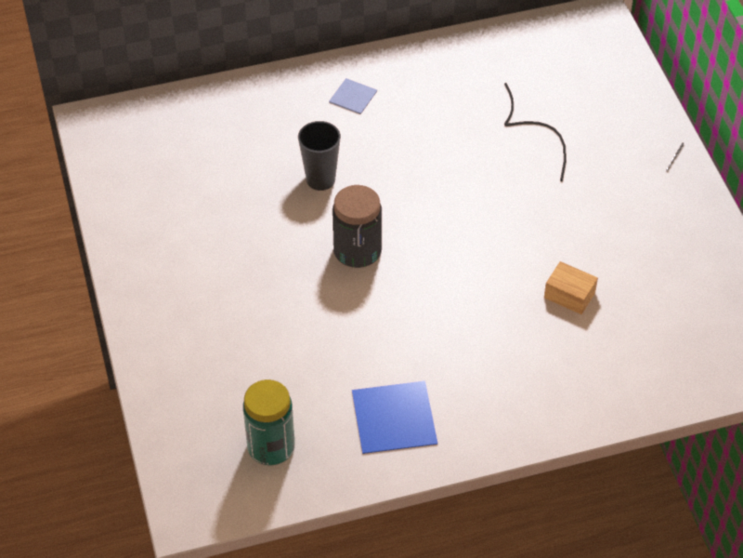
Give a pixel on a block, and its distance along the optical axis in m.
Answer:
(570, 287), 2.447 m

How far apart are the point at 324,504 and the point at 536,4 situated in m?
1.078

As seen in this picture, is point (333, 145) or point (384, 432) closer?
point (384, 432)

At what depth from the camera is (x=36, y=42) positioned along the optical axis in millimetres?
2644

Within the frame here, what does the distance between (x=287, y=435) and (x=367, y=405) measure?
154 mm

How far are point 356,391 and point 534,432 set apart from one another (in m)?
0.264

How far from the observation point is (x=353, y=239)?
8.064 feet

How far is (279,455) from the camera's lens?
7.478 feet

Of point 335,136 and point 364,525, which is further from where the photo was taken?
point 364,525

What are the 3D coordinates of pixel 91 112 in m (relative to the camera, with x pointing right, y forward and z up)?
(-0.465, 2.722, 0.277)

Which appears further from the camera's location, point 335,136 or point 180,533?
point 335,136

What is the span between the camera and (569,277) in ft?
8.067

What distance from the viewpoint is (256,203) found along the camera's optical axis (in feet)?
8.527

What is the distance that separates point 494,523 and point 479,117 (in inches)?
35.94

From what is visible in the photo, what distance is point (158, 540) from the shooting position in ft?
7.314

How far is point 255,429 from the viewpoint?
2228 millimetres

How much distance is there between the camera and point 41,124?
3.895 m

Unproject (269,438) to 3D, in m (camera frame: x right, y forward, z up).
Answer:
(-0.139, 2.240, -0.218)

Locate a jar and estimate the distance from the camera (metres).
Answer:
(357, 226), 2.438 metres
